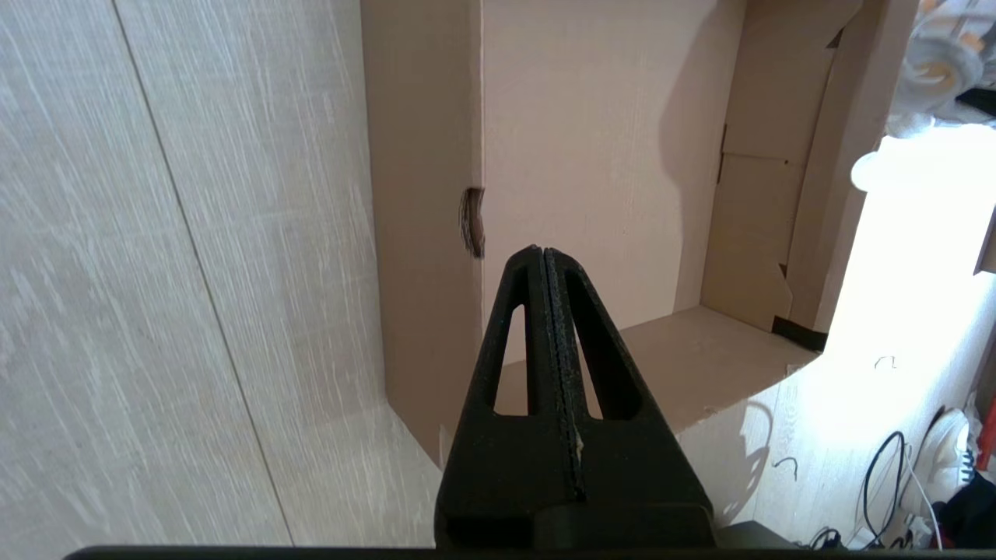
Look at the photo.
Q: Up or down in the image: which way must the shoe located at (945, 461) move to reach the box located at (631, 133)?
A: up
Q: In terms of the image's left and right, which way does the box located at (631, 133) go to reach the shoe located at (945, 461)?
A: right
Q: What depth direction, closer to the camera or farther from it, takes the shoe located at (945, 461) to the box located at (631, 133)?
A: closer
